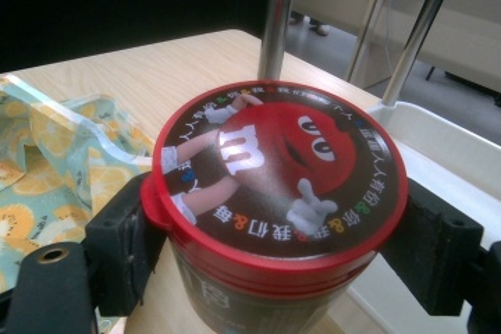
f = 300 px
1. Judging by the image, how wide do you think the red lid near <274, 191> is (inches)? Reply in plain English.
Best guess: 2.4 inches.
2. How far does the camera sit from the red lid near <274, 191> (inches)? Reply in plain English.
Approximately 2.8 inches.
